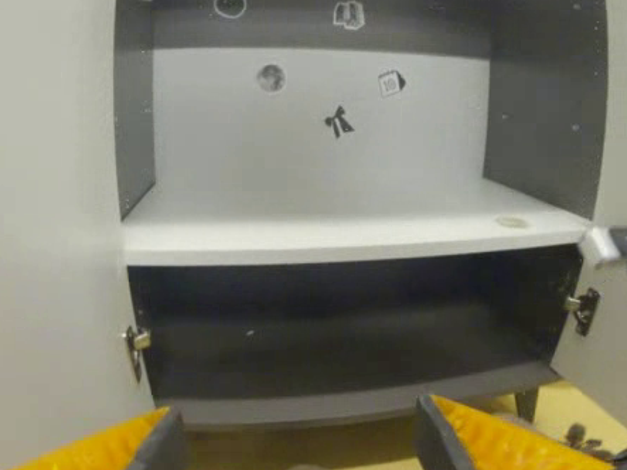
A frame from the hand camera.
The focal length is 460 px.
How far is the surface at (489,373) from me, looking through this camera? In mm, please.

444 mm.

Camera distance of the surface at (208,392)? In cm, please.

42.2 cm.

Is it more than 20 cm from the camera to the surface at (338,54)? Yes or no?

Yes.

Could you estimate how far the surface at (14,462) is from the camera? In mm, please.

140 mm.

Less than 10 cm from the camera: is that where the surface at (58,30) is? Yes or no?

No.

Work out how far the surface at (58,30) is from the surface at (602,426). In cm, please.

69.6 cm.

